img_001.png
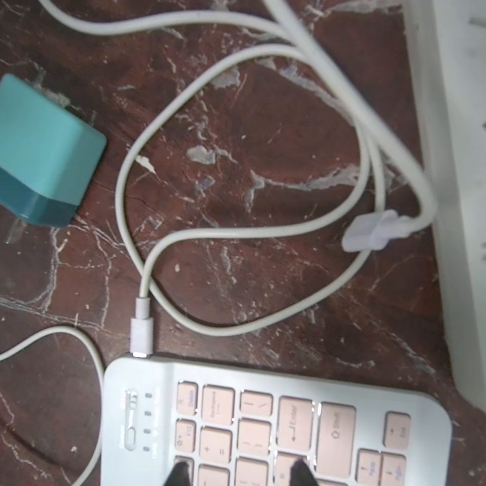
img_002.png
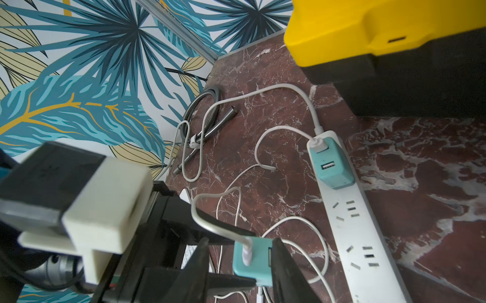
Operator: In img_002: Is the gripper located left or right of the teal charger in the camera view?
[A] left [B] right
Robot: A
